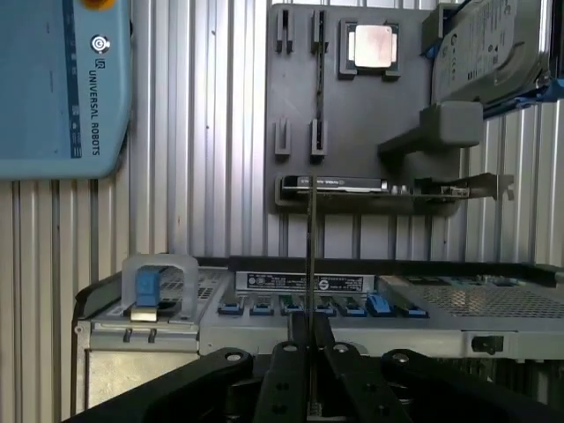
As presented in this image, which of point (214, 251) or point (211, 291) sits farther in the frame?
point (214, 251)

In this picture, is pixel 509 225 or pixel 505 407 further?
pixel 509 225

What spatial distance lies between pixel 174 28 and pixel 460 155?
1.094ft

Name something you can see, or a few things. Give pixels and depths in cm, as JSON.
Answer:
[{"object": "pale blue cover", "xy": [63, 87], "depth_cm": 32.5}]

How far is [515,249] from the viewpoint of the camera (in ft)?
1.26

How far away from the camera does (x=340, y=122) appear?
0.36m

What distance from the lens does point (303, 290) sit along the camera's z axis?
0.36 m

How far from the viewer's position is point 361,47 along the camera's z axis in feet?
1.14

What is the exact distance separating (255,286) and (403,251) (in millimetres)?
165

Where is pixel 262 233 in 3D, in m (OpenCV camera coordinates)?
(-0.020, 0.020, 0.371)

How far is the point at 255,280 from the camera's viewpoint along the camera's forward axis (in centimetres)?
35.6

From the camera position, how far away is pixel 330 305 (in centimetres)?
24.4

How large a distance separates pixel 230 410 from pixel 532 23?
0.29 m

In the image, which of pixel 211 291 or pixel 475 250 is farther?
pixel 475 250

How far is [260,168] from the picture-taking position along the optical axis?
1.207 feet

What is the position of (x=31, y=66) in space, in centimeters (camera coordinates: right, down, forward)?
(-23.7, -14.1, 32.5)

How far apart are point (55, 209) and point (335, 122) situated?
12.06 inches

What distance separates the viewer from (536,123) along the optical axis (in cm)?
38.2
